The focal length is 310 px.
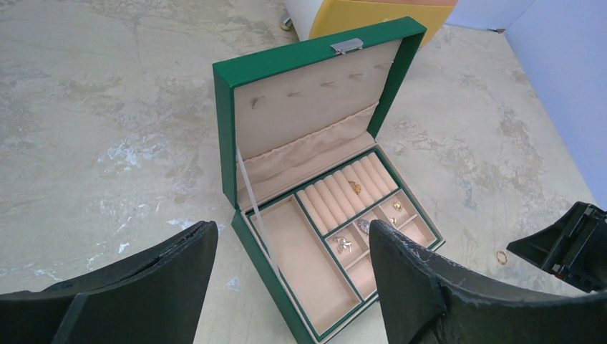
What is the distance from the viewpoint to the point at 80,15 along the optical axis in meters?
0.450

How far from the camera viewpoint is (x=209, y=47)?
0.500 m

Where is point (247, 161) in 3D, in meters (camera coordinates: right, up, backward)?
(-0.063, 0.014, -0.317)

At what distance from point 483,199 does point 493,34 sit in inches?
20.44

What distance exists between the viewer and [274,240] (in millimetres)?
362

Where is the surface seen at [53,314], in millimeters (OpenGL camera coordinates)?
(-44, -24, -52)

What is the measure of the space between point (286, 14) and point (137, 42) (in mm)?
274

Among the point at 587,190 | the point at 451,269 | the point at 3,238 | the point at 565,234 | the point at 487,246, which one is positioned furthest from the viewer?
the point at 587,190

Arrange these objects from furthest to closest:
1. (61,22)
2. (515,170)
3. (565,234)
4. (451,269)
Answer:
(515,170)
(61,22)
(565,234)
(451,269)

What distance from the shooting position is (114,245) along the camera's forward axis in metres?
0.345

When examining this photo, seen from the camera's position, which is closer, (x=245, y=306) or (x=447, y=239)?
(x=245, y=306)

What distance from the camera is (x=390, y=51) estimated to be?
0.340 metres

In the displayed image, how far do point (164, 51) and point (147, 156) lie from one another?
7.12 inches

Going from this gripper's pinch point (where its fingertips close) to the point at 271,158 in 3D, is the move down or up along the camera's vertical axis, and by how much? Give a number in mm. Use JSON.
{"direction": "up", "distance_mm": 43}

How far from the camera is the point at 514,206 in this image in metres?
0.569

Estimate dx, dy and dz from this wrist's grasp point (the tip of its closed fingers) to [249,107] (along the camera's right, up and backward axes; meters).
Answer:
(-0.043, 0.084, -0.119)

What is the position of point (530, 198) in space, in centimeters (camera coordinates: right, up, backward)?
(43.3, -4.5, -59.1)

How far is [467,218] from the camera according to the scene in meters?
0.522

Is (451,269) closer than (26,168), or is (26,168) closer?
(451,269)

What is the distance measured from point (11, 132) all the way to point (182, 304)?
0.408 metres

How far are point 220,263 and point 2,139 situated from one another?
0.948ft

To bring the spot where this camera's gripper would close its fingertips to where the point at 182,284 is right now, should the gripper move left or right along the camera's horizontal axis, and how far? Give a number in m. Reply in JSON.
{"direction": "left", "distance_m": 0.036}

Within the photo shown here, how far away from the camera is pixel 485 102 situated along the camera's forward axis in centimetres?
67.2

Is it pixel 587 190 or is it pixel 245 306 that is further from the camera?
pixel 587 190

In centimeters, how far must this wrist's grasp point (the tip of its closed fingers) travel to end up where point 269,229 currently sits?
22.4

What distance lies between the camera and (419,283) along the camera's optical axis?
0.273 ft

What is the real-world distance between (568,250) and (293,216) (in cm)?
34.9
